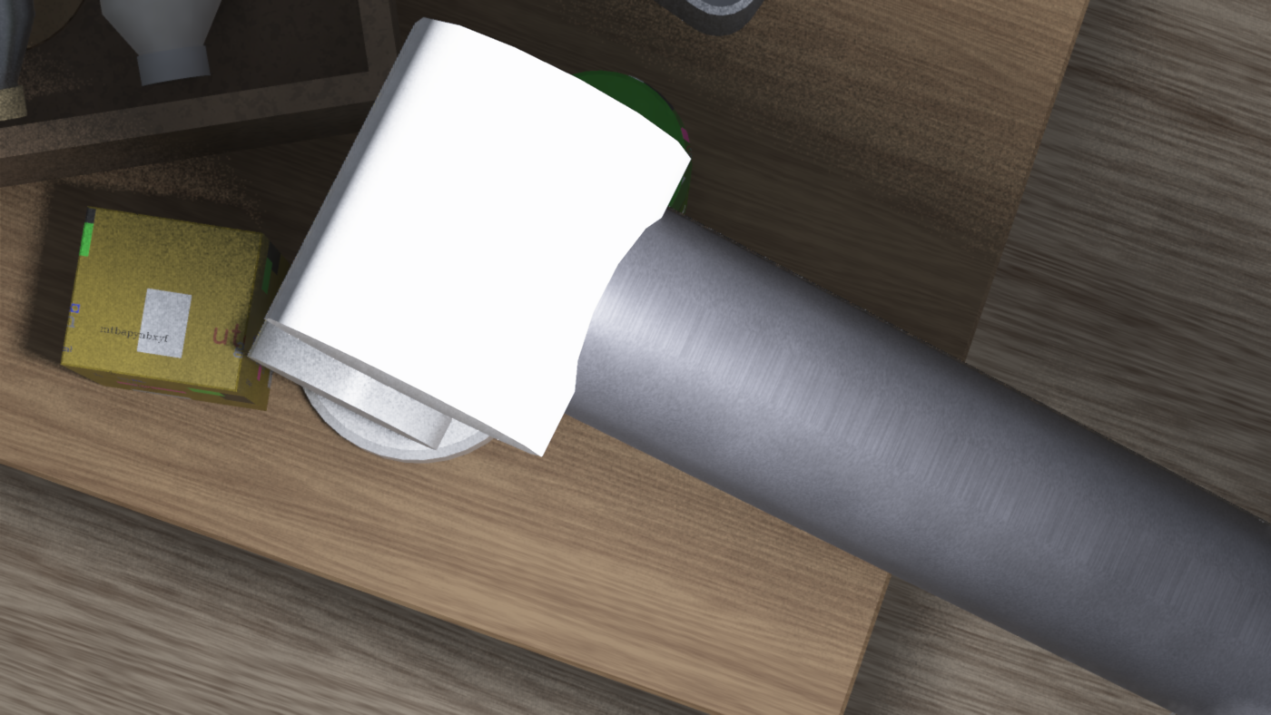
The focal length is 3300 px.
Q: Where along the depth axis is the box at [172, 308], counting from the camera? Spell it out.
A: One hundred thirty-six centimetres
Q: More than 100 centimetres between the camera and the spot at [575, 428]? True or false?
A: True
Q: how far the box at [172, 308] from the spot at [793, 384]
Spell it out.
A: Fifty-two centimetres
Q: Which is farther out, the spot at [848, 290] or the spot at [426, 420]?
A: The spot at [848, 290]
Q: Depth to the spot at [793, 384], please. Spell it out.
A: Eighty-nine centimetres
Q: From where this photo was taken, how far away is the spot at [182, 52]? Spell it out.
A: One hundred forty-two centimetres
